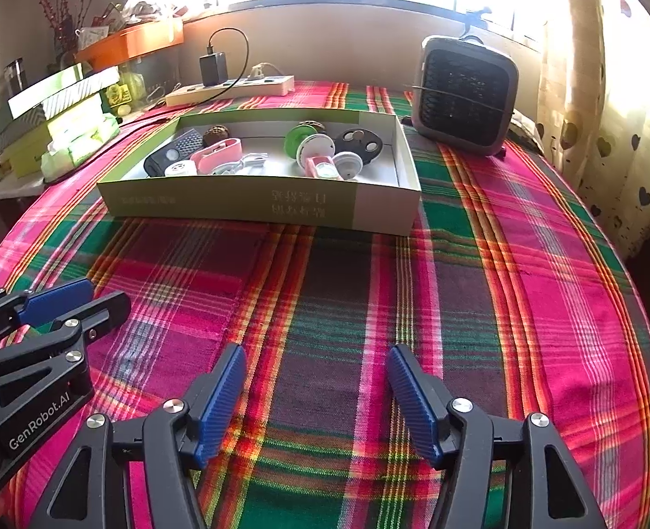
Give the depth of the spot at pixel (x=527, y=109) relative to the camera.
~0.473 m
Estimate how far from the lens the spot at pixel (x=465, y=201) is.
~0.211 m
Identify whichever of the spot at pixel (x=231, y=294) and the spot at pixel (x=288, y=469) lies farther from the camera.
the spot at pixel (x=231, y=294)
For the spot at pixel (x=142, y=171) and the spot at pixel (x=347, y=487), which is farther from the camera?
the spot at pixel (x=142, y=171)
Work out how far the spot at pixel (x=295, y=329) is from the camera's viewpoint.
~0.132 m
